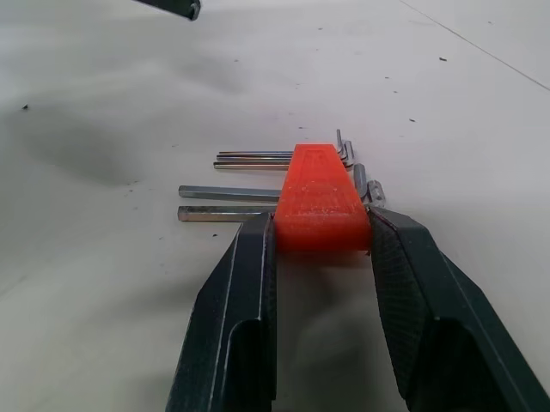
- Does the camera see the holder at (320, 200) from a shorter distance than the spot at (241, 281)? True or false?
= False
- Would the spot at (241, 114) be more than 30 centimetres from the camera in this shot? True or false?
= False
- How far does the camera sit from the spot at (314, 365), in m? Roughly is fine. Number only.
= 0.08
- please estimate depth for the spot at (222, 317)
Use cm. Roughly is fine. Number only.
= 6
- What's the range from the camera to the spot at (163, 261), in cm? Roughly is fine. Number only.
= 10
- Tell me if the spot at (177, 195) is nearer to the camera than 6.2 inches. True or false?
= True
